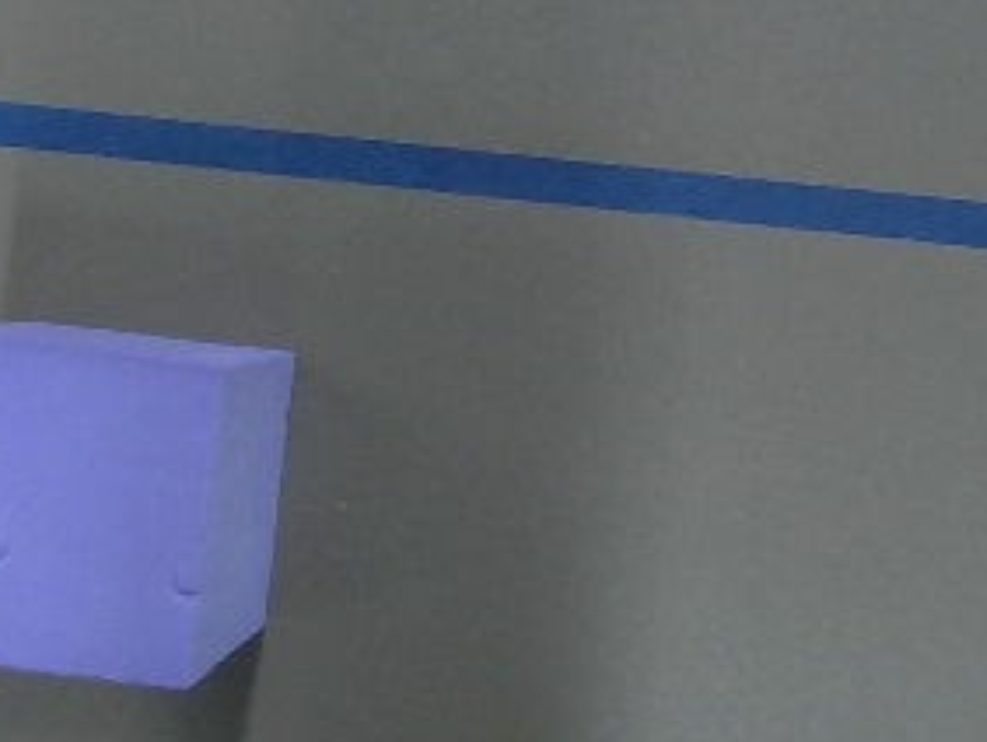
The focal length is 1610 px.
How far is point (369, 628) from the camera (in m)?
0.353
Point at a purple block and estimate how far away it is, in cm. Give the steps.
Position in the image: (85, 481)
Endpoints: (61, 674), (101, 333)
Apparent span = √((101 - 61)² + (674 - 333)²) = 343 px
Real span ≈ 6.3 cm
Depth = focal length · real span / apparent span = 1610 · 6.3 / 343 = 29.6 cm
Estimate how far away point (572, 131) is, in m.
0.355
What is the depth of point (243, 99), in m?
0.360
